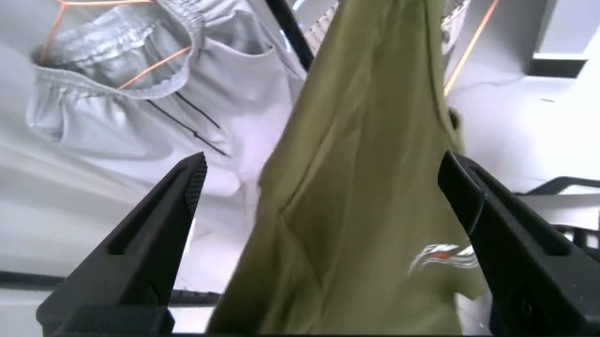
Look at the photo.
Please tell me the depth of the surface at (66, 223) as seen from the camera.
about 103.9 cm

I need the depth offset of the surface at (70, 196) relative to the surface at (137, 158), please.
about 42.7 cm

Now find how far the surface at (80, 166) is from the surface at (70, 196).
about 10.9 cm

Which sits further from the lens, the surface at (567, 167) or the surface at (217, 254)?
the surface at (217, 254)

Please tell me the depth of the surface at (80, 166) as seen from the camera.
about 103.3 cm

